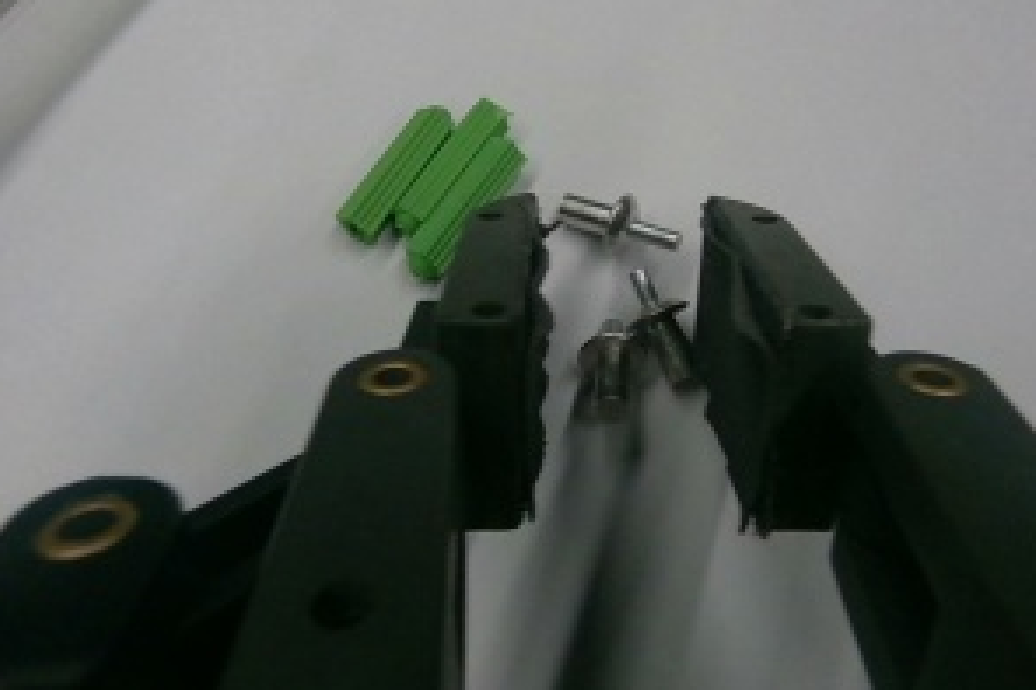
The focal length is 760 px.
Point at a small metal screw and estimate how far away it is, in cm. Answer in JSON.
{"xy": [610, 355], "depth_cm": 10.6}
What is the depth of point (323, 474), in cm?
5.7
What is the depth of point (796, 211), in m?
0.121
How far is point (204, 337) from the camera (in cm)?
10.8
